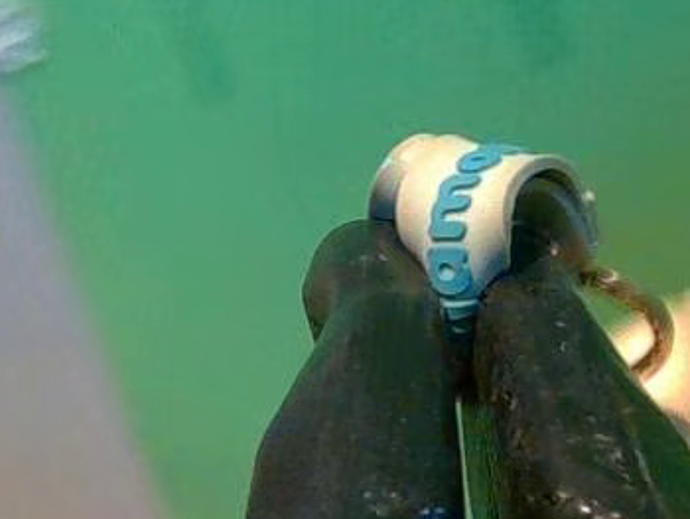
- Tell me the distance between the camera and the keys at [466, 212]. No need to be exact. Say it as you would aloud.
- three inches
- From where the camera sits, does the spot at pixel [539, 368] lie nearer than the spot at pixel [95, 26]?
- yep
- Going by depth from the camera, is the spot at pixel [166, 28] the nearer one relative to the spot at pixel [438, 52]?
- nope
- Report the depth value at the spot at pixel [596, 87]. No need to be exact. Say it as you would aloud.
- eight inches
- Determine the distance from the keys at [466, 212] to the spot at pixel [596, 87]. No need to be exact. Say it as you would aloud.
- six inches
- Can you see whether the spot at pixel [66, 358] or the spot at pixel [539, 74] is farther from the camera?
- the spot at pixel [66, 358]
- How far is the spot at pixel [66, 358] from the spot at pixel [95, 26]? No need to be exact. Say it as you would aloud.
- eight inches
